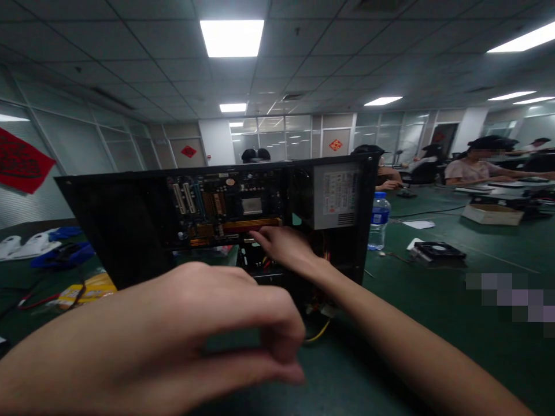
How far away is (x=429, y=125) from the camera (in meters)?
8.131

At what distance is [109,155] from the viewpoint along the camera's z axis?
125.02 inches

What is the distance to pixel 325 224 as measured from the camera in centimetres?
30.6

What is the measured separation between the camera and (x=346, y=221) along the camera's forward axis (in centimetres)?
31.4

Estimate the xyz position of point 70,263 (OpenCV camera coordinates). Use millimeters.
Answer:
(-601, 215, 460)

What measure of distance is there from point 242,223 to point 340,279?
0.786 feet

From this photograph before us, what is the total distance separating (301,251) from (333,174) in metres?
0.167

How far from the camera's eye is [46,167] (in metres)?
2.046

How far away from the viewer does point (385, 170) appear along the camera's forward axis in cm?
159.7

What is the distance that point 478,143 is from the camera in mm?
2081

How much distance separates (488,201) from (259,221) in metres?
1.150

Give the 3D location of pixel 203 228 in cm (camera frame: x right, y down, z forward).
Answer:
(-17.3, 6.5, 40.4)

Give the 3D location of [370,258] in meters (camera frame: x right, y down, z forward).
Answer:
(0.266, 0.196, 0.557)

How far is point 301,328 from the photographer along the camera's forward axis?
0.089 metres

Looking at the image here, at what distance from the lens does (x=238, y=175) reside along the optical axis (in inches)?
15.19

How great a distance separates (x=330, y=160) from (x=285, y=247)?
18.8cm
